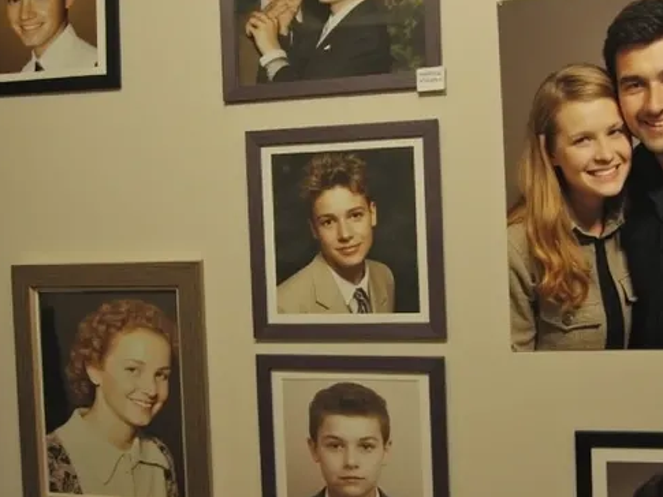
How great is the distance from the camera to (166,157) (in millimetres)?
2248

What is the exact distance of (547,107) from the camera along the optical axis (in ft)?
6.59

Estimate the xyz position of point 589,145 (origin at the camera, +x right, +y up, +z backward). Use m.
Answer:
(0.55, 0.22, -1.99)

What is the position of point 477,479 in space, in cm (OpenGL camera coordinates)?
(32, -51, -208)

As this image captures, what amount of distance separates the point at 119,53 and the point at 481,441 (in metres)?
1.24

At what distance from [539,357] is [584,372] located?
0.32 feet

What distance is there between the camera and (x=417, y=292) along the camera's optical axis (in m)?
2.09

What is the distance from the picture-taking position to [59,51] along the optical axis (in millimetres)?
2307

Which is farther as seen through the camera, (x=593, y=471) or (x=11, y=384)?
(x=11, y=384)

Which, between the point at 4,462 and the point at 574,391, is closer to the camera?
the point at 574,391

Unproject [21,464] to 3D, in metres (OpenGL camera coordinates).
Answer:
(-0.78, -0.54, -2.37)

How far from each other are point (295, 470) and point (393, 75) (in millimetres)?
927

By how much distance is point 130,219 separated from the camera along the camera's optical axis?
228 cm

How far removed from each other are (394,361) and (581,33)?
81 centimetres

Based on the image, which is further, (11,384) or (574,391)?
(11,384)

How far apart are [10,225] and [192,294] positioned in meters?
0.53

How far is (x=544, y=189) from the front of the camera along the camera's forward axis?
79.7 inches

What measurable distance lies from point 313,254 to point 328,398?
0.33 m

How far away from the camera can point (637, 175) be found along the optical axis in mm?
1969

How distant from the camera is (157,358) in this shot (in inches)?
88.8

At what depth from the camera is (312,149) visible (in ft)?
7.02
